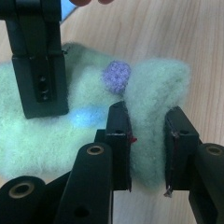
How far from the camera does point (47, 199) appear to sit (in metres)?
0.06

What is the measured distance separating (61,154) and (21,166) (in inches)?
0.76

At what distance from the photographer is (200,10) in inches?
7.58

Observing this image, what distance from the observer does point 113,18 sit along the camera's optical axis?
239mm

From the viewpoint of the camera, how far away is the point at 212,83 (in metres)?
0.16

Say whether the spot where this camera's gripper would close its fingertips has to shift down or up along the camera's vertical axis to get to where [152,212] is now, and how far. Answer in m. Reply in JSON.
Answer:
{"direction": "down", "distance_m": 0.068}

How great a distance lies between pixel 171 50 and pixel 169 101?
11.7cm

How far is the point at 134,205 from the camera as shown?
0.16 metres

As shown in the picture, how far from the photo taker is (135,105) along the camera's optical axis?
0.307ft

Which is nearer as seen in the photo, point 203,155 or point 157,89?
point 203,155

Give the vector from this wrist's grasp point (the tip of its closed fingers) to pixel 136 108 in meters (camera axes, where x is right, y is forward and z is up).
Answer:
(-0.005, -0.021, 0.009)

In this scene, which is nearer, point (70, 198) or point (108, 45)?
point (70, 198)

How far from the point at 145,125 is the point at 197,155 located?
0.03 metres

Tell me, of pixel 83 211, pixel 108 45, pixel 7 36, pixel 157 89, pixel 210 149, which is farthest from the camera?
pixel 7 36

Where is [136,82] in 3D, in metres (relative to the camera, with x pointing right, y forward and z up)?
(0.012, 0.099, 0.014)

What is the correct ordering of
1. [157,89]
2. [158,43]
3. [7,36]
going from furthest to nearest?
[7,36], [158,43], [157,89]

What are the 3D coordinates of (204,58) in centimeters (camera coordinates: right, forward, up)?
(8.2, 17.5, 4.8)

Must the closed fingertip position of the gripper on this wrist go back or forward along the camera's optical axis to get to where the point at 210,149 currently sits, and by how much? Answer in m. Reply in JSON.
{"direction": "back", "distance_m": 0.043}

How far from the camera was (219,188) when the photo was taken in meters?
0.05

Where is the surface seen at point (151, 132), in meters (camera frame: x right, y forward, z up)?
(0.018, 0.089, -0.009)

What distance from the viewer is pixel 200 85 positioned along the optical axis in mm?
168

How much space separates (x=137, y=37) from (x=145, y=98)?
0.472 feet

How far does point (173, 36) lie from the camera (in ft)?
0.64

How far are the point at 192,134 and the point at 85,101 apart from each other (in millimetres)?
56

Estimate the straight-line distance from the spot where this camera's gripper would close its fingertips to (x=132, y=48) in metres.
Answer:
0.12

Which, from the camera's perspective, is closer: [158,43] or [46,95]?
[46,95]
